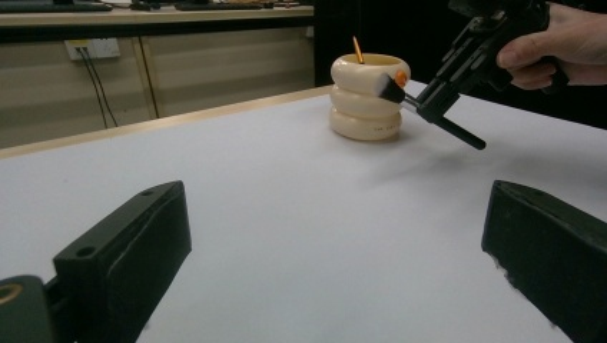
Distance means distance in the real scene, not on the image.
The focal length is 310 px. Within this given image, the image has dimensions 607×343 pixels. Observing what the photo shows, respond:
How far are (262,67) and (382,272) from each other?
1.702 m

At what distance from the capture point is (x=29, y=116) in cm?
119.0

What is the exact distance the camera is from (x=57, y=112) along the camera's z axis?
1.240 meters

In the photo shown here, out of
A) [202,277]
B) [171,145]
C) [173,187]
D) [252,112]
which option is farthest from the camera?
[252,112]

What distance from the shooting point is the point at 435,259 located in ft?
0.788

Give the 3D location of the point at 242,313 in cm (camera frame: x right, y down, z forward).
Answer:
(-3.9, 9.0, 19.7)

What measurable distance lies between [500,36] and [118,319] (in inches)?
13.30

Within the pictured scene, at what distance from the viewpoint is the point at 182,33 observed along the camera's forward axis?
1061 mm

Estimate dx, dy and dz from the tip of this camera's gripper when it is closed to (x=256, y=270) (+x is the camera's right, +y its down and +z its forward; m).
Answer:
(-0.044, 0.065, 0.113)

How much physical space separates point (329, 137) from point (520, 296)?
0.280 meters

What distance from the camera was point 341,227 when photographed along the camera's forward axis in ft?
0.884

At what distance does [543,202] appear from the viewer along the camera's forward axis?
0.074m

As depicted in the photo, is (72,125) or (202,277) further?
(72,125)

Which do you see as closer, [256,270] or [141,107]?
[256,270]

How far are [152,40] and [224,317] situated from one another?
149.3 centimetres

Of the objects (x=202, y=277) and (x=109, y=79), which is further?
(x=109, y=79)

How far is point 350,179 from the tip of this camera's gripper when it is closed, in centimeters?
22.9

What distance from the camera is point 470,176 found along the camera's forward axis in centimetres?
34.7

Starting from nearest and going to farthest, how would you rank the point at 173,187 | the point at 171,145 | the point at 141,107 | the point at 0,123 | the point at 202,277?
the point at 173,187
the point at 202,277
the point at 171,145
the point at 0,123
the point at 141,107

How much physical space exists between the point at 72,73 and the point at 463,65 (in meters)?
1.439

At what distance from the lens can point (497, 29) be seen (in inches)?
11.03

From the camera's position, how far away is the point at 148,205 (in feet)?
0.251

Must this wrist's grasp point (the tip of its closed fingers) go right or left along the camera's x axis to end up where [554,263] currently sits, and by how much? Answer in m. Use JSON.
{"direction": "right", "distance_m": 0.046}

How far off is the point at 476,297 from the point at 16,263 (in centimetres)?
33.0

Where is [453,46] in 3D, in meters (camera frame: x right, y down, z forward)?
(0.163, -0.137, 0.337)

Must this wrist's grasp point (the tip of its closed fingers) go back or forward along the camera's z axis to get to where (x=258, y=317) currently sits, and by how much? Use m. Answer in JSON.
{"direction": "forward", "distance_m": 0.081}

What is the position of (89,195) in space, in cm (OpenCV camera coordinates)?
(-21.1, 2.3, 30.4)
